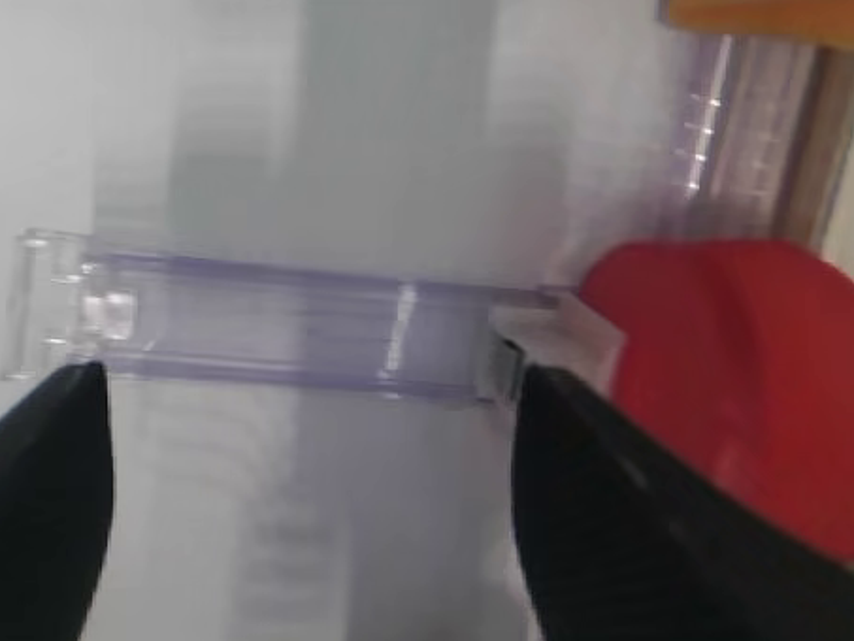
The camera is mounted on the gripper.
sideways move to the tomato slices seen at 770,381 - right 4 in
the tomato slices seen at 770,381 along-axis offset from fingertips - 3 in
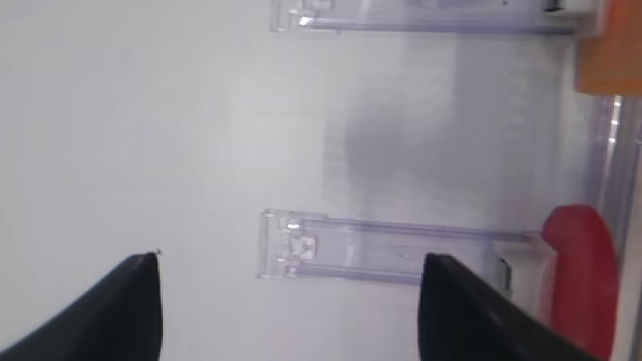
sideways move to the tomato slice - right 5 in
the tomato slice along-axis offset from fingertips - 3 in
